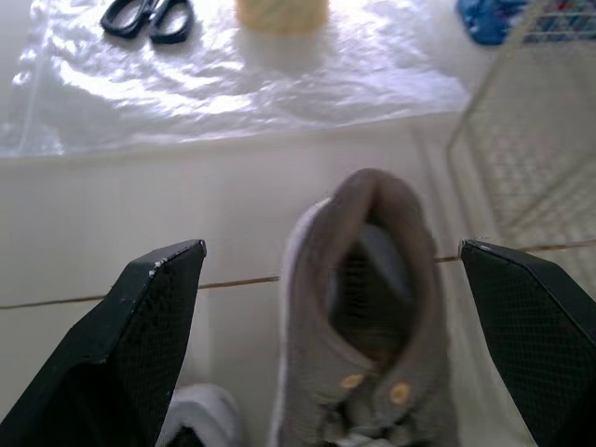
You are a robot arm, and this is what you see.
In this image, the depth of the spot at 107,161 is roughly 253mm.
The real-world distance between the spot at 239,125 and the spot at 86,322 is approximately 222mm.
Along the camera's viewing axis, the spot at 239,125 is 265mm out.
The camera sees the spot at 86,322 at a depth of 61mm.
